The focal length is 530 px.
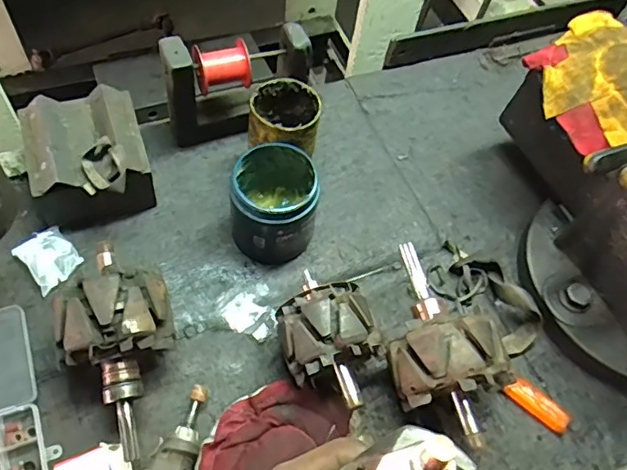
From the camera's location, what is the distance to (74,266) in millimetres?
559

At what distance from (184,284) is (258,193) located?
0.135 meters

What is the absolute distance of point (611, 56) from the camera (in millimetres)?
560

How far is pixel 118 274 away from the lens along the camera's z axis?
451 mm

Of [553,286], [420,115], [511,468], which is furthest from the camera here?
[420,115]

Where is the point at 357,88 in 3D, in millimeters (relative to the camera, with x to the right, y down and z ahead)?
(62, -207, 758)

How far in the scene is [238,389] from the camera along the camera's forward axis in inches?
20.57

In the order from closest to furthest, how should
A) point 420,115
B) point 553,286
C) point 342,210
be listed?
point 553,286 → point 342,210 → point 420,115

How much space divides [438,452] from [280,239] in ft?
1.309

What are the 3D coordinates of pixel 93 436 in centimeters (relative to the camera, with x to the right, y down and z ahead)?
(-20.4, 18.7, 47.9)

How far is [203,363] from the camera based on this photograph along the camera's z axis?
52.9 centimetres

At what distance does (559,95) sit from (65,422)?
1.903ft

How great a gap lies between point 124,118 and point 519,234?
47.4 centimetres

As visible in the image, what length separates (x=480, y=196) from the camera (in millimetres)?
686

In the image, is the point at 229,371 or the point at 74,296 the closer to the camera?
the point at 74,296

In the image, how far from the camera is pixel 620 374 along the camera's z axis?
54.1cm

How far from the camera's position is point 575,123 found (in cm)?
54.7

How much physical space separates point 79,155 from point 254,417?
32.0 centimetres

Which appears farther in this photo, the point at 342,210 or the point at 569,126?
the point at 342,210

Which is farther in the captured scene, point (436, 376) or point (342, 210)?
point (342, 210)

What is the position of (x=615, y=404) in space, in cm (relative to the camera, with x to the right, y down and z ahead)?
(29.6, 16.7, 54.3)

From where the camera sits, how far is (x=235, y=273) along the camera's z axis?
0.582 metres

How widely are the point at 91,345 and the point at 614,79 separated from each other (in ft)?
1.816
